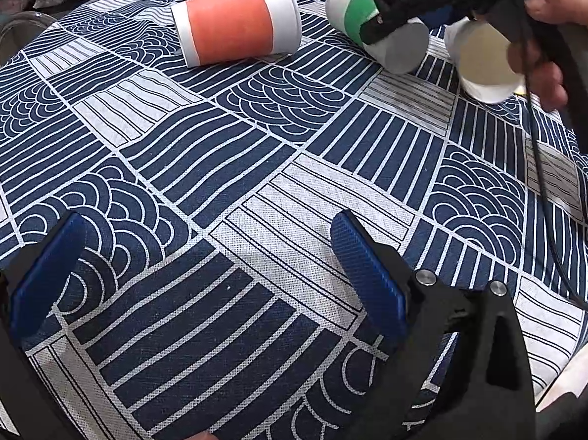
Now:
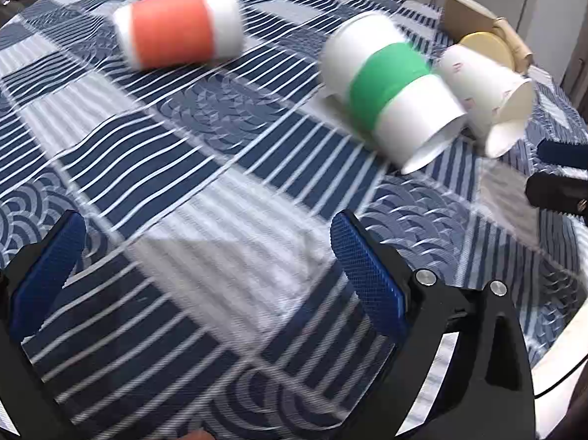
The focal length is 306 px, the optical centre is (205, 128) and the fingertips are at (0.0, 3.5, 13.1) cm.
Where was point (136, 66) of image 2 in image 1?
[193, 62]
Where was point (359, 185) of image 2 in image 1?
[423, 166]
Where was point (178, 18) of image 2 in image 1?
[237, 12]
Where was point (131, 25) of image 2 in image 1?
[189, 20]
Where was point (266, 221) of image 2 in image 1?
[345, 202]
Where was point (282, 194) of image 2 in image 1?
[355, 177]
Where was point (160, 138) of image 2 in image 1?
[229, 127]
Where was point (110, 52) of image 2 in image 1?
[162, 52]
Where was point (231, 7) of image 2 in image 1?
[288, 2]
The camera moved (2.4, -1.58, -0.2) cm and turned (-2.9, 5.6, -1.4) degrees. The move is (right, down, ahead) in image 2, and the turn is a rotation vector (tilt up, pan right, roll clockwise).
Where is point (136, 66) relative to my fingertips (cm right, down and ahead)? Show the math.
In image 1: (193, 62)
Lens distortion: too large to triangulate
Depth ≈ 22.9 cm
Right of the camera ≈ -5.4 cm
Down from the camera ≈ -4.8 cm
Offset = (right, down, depth) - fingertips = (-5.4, -4.8, 22.9) - (0.0, 3.5, 13.1) = (-5.4, -8.3, 9.8) cm
Between the fingers? no
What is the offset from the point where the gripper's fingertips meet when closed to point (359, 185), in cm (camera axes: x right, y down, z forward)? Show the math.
In image 1: (423, 166)
Lens distortion: large, but it has little effect on this depth
Corrected for the turn = (423, 166) rotated by (2.9, -5.6, 1.4) degrees = (379, 153)
Parallax in y = 153 - 185 = -32 px
Pixels from centre = 153 - 128 = 25 px
Depth = (focal length × move down - pixels from centre × move ahead) / parallax = (306 × (-1.58) - 25 × (-0.2)) / (-32) = (-483.48 - (-5)) / (-32) = -478.48 / (-32) = 15.0 cm
Right of the camera ≈ 8.4 cm
Down from the camera ≈ 3.1 cm
Offset = (right, down, depth) - fingertips = (8.4, 3.1, 15.0) - (0.0, 3.5, 13.1) = (8.4, -0.4, 1.9) cm
Between the fingers? no
